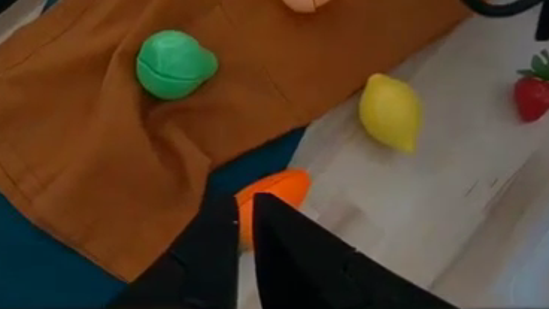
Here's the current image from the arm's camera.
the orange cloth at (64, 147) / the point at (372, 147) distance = 9.3 inches
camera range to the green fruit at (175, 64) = 13.1 inches
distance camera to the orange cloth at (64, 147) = 13.3 inches
